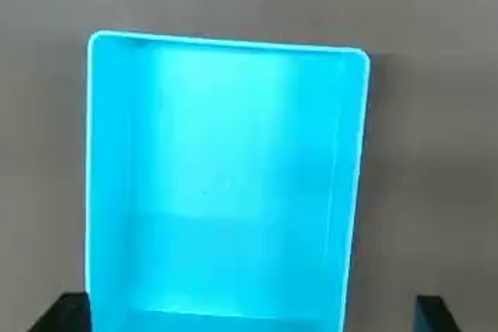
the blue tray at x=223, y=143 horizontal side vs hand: left
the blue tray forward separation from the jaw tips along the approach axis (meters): 0.430
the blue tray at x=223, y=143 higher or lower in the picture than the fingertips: higher
